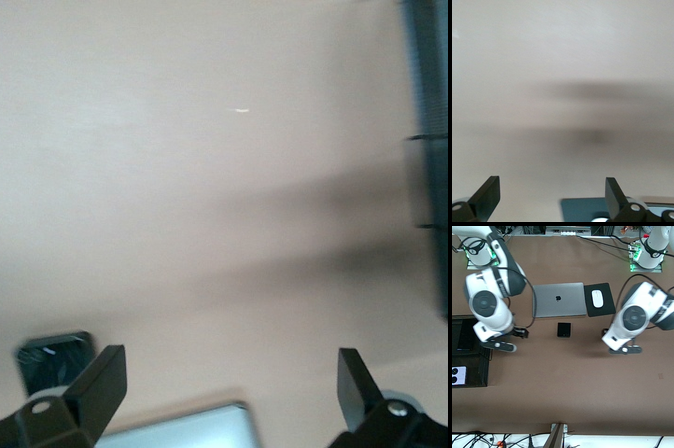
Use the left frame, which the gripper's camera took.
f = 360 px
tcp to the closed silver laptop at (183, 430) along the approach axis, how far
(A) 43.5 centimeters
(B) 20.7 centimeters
(B) 20.7 centimeters
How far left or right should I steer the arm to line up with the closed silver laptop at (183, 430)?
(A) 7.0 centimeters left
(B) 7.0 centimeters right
(A) 7.0 centimeters left
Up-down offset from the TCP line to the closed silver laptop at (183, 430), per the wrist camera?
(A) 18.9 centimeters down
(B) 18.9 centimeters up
(A) 18.9 centimeters down
